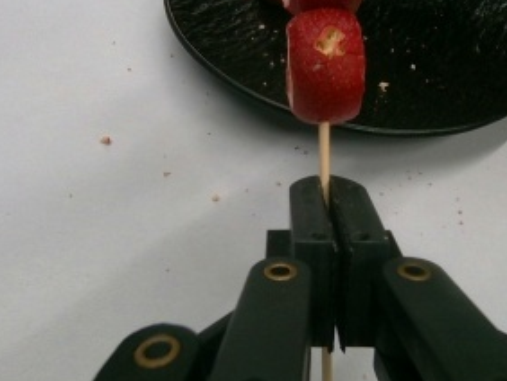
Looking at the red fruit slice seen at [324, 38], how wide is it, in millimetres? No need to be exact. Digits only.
18

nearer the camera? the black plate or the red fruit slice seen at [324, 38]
red fruit slice

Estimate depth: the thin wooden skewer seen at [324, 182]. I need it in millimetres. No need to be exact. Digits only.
102

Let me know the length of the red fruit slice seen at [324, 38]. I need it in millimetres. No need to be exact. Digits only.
26

